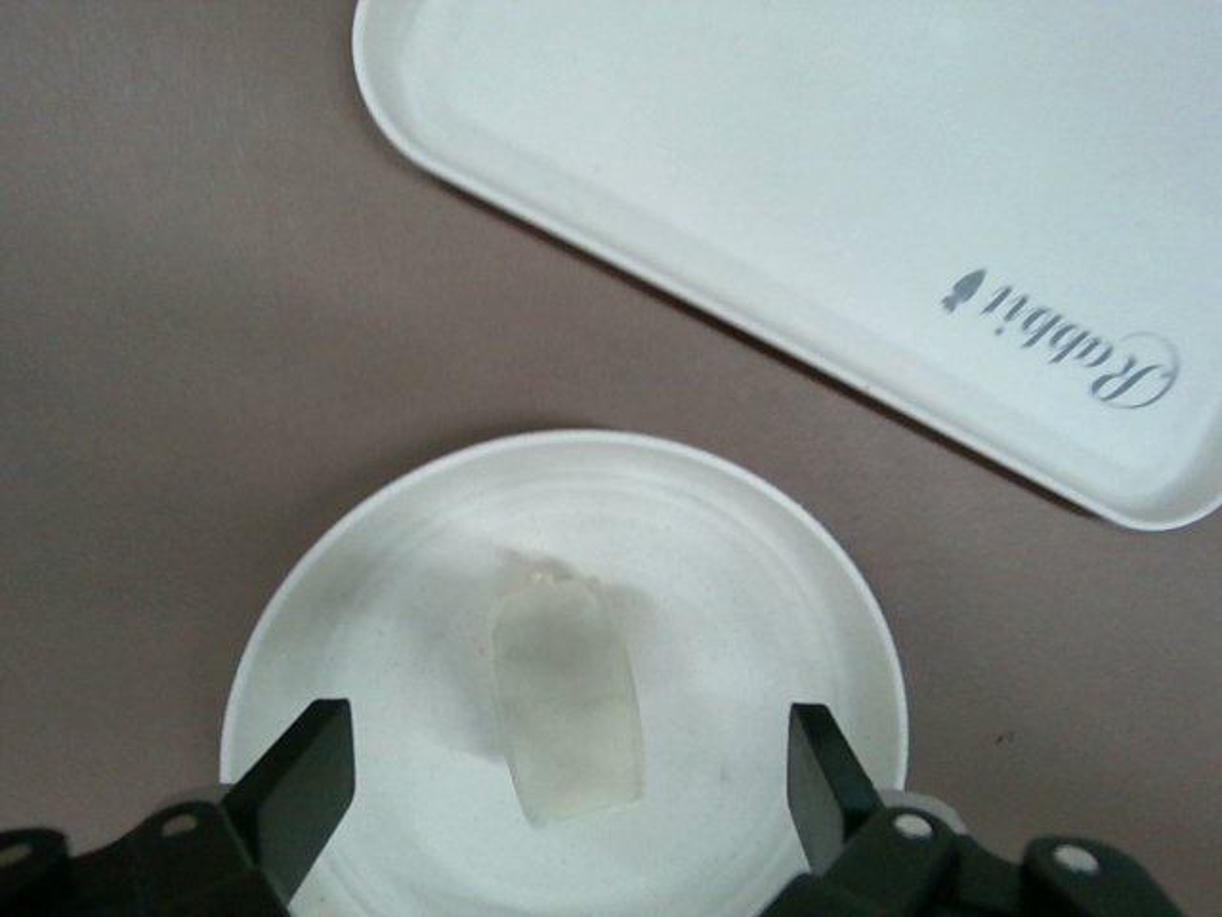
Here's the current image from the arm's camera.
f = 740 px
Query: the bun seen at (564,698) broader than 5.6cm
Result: no
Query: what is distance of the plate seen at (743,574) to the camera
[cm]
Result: 23cm
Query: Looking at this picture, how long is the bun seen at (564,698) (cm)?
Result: 8cm
